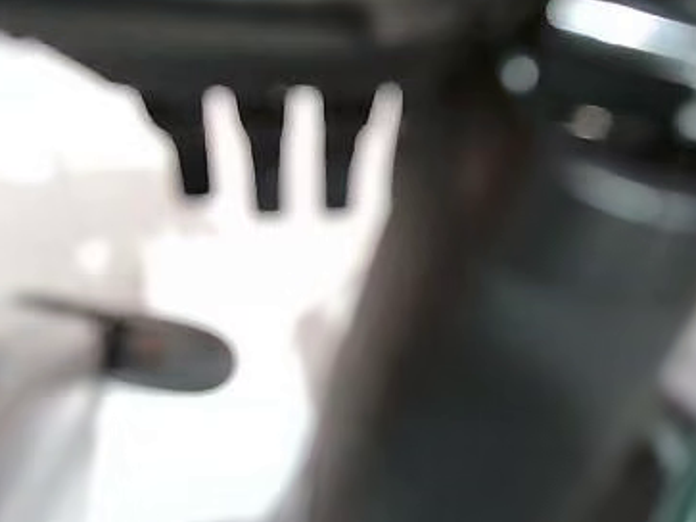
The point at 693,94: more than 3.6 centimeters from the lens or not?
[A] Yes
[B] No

A

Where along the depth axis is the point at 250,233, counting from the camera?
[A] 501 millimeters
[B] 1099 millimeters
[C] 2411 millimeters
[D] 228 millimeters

A

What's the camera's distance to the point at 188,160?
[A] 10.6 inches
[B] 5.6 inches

B

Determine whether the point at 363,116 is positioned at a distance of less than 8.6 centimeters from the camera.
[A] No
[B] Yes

A

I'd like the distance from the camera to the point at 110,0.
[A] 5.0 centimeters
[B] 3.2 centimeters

A

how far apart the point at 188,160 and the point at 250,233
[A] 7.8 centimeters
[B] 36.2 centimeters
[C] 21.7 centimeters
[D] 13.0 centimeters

B

